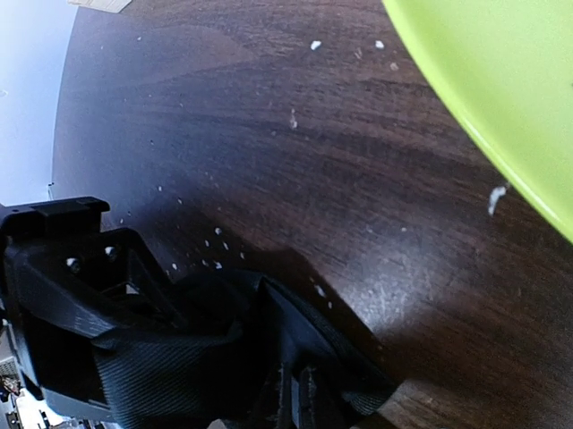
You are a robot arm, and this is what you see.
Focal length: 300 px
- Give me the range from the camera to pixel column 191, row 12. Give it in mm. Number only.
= 128
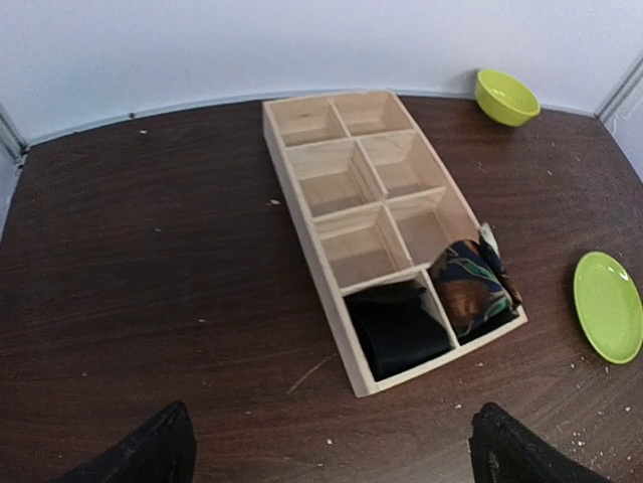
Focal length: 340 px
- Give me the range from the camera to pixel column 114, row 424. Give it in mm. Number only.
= 230
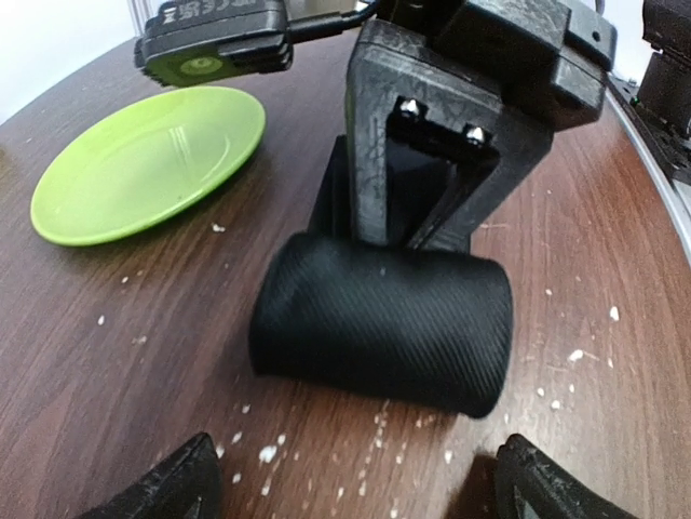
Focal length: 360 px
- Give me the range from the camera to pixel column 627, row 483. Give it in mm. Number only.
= 84
